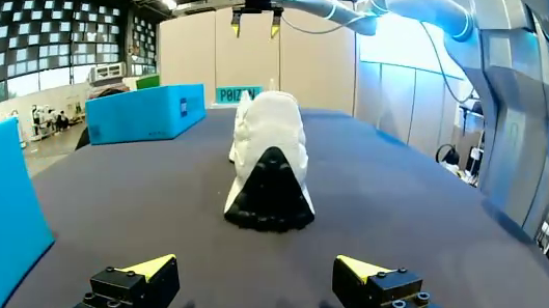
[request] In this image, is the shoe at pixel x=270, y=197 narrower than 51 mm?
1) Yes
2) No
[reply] 2
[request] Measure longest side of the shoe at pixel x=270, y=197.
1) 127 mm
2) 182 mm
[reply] 1
